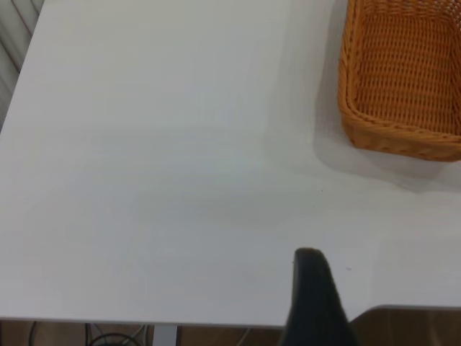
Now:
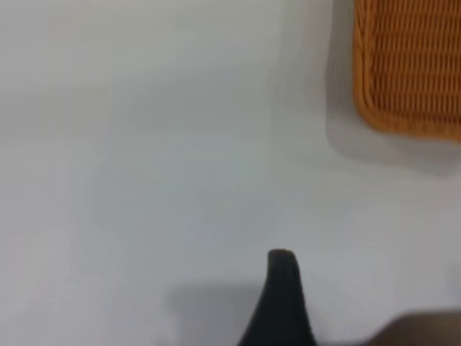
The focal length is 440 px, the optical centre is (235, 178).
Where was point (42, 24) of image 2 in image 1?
[76, 43]
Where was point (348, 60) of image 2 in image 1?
[335, 93]
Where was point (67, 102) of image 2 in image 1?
[87, 104]
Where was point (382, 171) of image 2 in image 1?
[363, 182]
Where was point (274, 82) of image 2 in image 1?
[270, 104]
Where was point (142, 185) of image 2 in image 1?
[144, 176]
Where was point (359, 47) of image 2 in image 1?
[344, 64]
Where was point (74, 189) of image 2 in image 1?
[81, 174]
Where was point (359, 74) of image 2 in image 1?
[343, 84]
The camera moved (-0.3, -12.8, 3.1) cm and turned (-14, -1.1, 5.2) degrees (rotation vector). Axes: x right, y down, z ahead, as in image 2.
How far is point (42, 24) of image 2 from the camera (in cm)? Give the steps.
In image 1: (76, 43)
Lens distortion: small
Corrected for the turn = (76, 43) rotated by (14, 1.1, -5.2) degrees = (51, -68)
Parallax in y = -68 − 24 = -92 px
Pixels from centre = -68 − 178 = -246 px
Depth = (focal length × move down − pixels from centre × move ahead) ÷ parallax = (440 × (-12.8) − (-246) × 3.1) ÷ (-92) = (-5632 − (-762.6)) ÷ (-92) = -4869.4 ÷ (-92) = 52.9 cm
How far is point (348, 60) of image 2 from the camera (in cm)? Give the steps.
In image 1: (335, 93)
Lens distortion: small
Corrected for the turn = (335, 93) rotated by (14, 1.1, -5.2) degrees = (339, -37)
Parallax in y = -37 − 60 = -97 px
Pixels from centre = -37 − 178 = -215 px
Depth = (focal length × move down − pixels from centre × move ahead) ÷ parallax = (440 × (-12.8) − (-215) × 3.1) ÷ (-97) = (-5632 − (-666.5)) ÷ (-97) = -4965.5 ÷ (-97) = 51.2 cm
